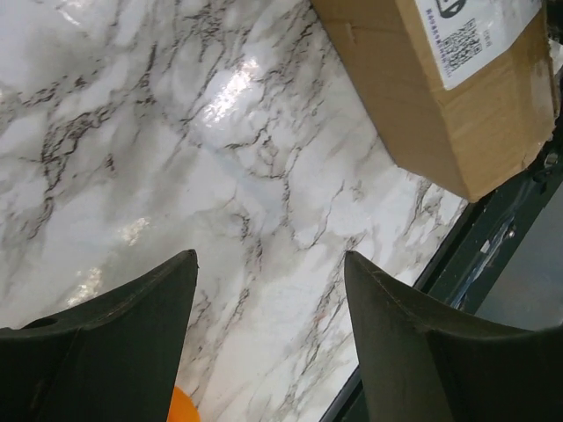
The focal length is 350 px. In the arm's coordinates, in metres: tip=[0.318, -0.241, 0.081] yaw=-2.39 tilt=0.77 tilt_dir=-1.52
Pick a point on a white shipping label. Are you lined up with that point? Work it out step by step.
White shipping label: pixel (470, 32)
Where the gripper would land if lowered straight down: (214, 218)
Gap right in the picture ~ 0.089 m
Gap up in the picture ~ 0.094 m
Picture right, in the arm's axes = (cos(yaw), sin(yaw)) = (cos(-2.39), sin(-2.39)) = (-0.731, -0.683)
Picture up, in the arm's axes = (-sin(yaw), cos(yaw)) = (0.683, -0.731)
Move = gap right * picture right + gap up * picture up = 0.089 * (-0.731, -0.683) + 0.094 * (0.683, -0.731) = (-0.001, -0.130) m
New position = tip + move = (0.318, -0.241) + (-0.001, -0.130) = (0.317, -0.371) m
Length of the move = sqrt((-0.001)**2 + (-0.130)**2) = 0.130 m
Lined up (within 0.02 m)? 0.130 >= 0.02, so no
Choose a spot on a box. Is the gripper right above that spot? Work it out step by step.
Box: pixel (452, 76)
Where the gripper would land if lowered straight down: (214, 218)
Gap right in the picture ~ 0.089 m
Gap up in the picture ~ 0.076 m
Picture right, in the arm's axes = (cos(yaw), sin(yaw)) = (cos(-2.39), sin(-2.39)) = (-0.731, -0.683)
Picture up, in the arm's axes = (-sin(yaw), cos(yaw)) = (0.683, -0.731)
Move = gap right * picture right + gap up * picture up = 0.089 * (-0.731, -0.683) + 0.076 * (0.683, -0.731) = (-0.013, -0.116) m
New position = tip + move = (0.318, -0.241) + (-0.013, -0.116) = (0.305, -0.357) m
Length of the move = sqrt((-0.013)**2 + (-0.116)**2) = 0.117 m
Lined up (within 0.02 m)? 0.117 >= 0.02, so no
